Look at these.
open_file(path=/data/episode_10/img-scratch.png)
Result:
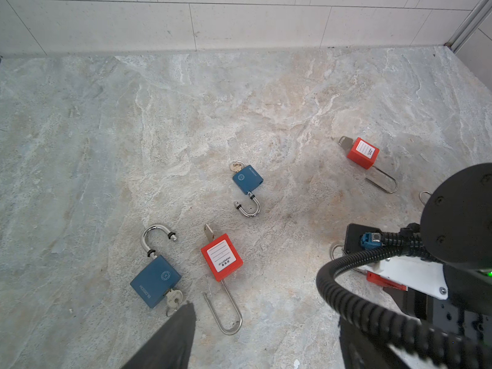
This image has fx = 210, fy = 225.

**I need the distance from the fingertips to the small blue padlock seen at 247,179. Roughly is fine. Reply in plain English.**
25 cm away.

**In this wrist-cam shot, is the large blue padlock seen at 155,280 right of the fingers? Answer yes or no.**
No.

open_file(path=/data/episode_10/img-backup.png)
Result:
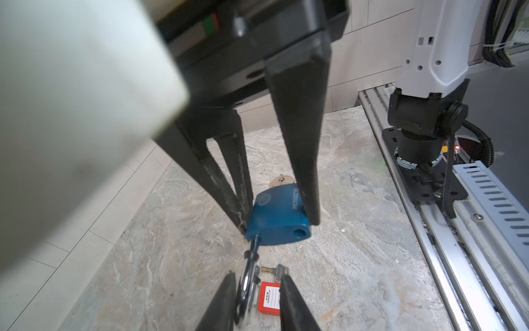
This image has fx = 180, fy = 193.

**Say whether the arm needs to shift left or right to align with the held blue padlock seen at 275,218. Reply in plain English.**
Right!

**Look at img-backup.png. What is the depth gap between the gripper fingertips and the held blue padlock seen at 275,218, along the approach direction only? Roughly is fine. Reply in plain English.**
2 cm along the approach axis.

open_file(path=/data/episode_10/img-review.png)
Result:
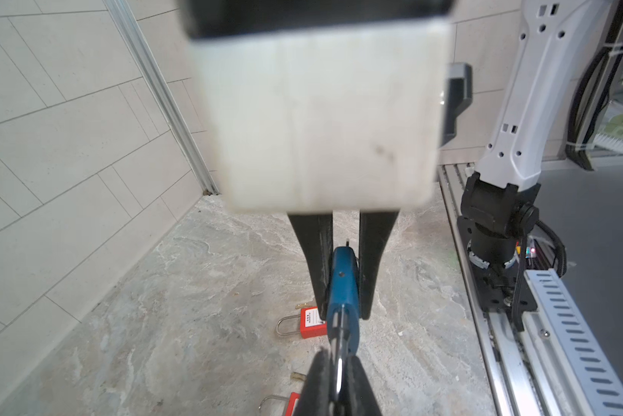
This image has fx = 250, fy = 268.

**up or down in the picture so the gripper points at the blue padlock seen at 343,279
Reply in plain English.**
The gripper should go up.

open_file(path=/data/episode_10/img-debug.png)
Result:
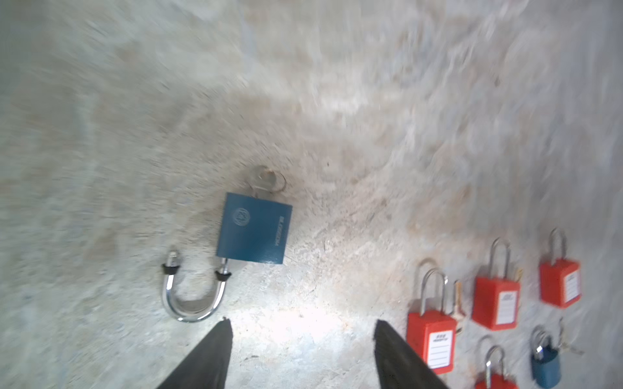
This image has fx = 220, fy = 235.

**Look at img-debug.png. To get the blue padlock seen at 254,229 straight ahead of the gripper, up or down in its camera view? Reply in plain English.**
Direction: up.

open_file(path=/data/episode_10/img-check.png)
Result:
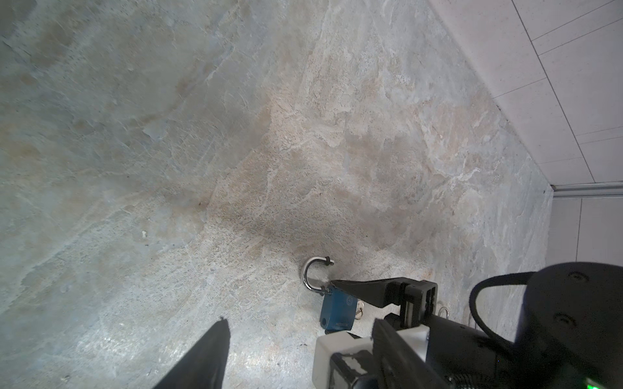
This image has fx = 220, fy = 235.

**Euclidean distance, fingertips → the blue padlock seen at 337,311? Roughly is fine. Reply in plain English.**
Estimated at 17 cm.

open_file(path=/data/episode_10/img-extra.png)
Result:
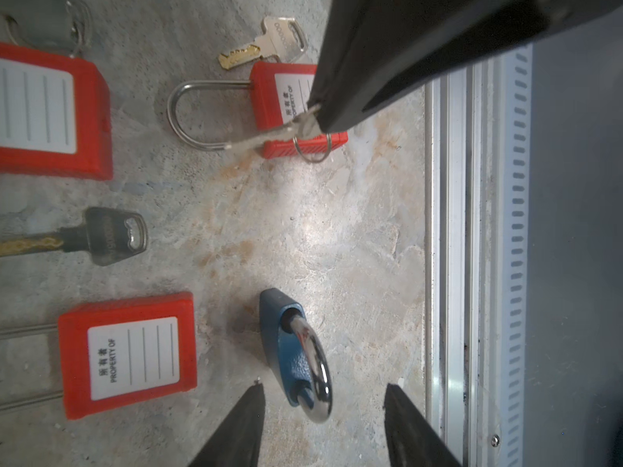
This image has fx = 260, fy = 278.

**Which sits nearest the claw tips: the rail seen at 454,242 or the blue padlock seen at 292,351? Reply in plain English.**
The blue padlock is the closer one.

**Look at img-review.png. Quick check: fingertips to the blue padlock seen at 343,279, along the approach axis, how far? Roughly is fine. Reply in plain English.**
3 cm or so.

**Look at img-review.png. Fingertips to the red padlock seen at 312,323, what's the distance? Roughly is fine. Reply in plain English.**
Close to 31 cm.

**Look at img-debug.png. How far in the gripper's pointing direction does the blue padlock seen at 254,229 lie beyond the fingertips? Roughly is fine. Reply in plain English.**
The blue padlock seen at 254,229 is 6 cm ahead.

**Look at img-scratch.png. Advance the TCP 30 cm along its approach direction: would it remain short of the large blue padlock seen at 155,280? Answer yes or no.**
No.

